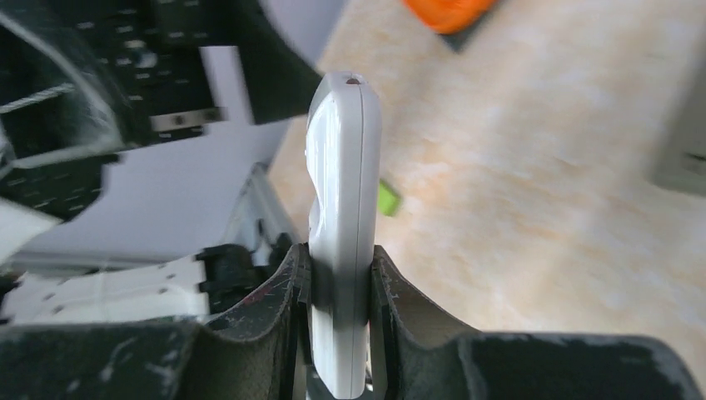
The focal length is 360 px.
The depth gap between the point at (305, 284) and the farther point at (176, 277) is 335 millimetres.
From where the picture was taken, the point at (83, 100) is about 132 millimetres away.
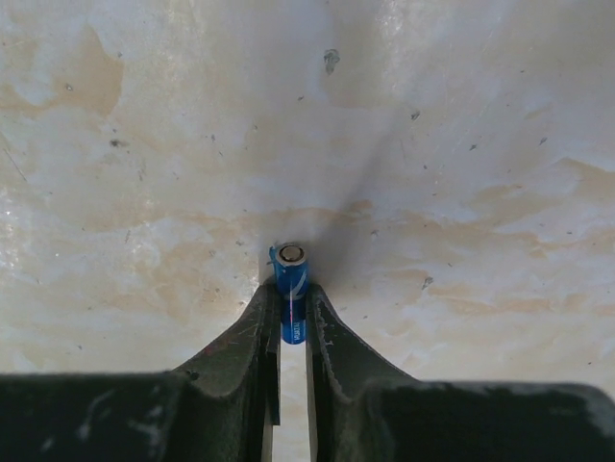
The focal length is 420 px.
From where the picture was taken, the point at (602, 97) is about 103 millimetres away.
